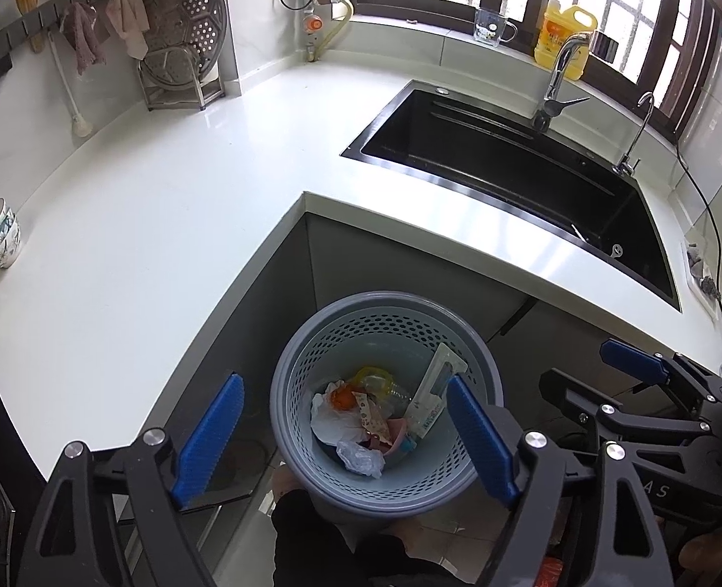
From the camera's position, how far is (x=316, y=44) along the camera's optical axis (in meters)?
0.652

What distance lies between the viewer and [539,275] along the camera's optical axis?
335 millimetres

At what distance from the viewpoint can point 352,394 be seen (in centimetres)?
51.7

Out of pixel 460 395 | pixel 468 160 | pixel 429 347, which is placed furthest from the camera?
pixel 468 160

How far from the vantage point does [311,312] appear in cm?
66.1

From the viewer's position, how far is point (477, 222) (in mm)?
373

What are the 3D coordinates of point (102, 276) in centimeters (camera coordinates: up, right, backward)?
(2.2, -33.1, -29.3)

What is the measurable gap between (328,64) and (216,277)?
0.743 m

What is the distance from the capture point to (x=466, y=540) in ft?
2.498

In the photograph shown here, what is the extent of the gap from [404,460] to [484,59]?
3.037 feet

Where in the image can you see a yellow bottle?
(560,36)

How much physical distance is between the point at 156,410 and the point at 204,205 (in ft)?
0.872

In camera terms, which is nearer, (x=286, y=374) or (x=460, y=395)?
(x=460, y=395)

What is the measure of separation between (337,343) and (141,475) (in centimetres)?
38.5

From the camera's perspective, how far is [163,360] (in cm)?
25.1

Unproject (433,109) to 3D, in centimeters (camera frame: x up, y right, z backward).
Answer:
(44.7, 18.2, -64.6)

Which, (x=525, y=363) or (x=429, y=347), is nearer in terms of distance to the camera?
(x=429, y=347)

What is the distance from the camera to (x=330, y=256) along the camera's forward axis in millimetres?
511

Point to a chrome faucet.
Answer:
[555, 82]
